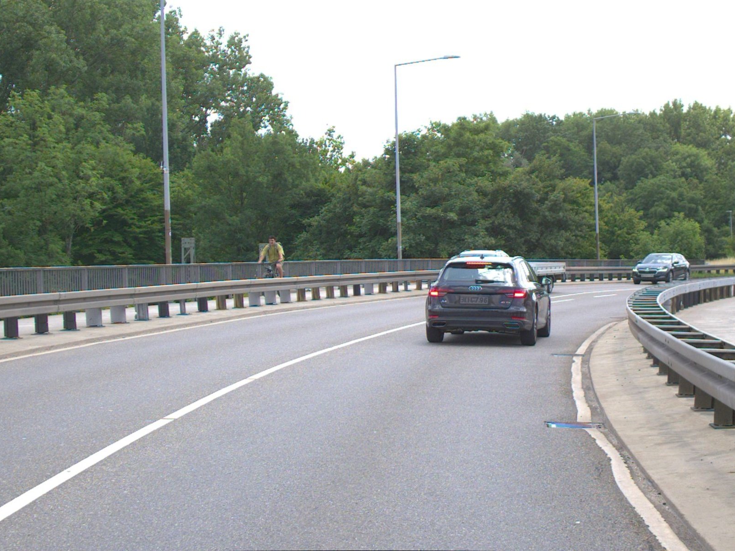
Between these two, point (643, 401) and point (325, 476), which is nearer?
point (325, 476)

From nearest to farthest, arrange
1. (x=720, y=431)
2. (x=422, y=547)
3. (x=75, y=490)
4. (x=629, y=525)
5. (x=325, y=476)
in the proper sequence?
1. (x=422, y=547)
2. (x=629, y=525)
3. (x=75, y=490)
4. (x=325, y=476)
5. (x=720, y=431)

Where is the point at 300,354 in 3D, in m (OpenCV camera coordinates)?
(-0.95, 1.11, 22.37)

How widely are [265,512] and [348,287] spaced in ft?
115

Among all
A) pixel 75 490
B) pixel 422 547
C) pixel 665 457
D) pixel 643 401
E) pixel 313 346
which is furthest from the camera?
pixel 313 346

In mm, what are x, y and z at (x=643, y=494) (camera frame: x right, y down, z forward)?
(1743, 1373, 9951)

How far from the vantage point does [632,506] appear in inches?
376

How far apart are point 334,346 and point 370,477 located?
13532mm

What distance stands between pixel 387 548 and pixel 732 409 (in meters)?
5.14

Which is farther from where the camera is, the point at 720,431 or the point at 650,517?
the point at 720,431

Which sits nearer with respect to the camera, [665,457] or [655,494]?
[655,494]

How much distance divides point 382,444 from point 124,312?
669 inches

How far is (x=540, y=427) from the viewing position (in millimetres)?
13950

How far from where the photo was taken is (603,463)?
1140cm

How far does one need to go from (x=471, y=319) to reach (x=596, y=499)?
1435 centimetres

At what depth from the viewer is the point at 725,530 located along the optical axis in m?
8.55

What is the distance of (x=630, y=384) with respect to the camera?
57.1ft

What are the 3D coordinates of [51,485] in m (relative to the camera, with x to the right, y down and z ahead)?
(-2.00, 1.32, 9.94)

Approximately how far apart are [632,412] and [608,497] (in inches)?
186

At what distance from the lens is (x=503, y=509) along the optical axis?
9.53m

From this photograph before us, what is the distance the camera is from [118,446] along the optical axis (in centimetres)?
1181

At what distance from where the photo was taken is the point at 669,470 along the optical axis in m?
10.8

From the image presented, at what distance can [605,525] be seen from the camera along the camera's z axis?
9.00 meters
